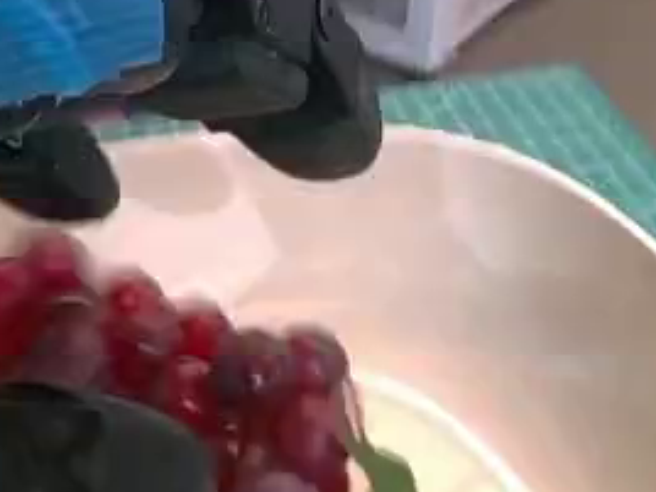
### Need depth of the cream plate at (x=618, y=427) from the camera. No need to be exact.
25 cm

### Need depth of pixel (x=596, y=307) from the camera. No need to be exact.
26 cm

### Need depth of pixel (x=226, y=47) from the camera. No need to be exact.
11 cm

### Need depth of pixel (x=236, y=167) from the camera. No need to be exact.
28 cm

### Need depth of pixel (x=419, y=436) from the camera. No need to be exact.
26 cm

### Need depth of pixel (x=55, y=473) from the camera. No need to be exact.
11 cm

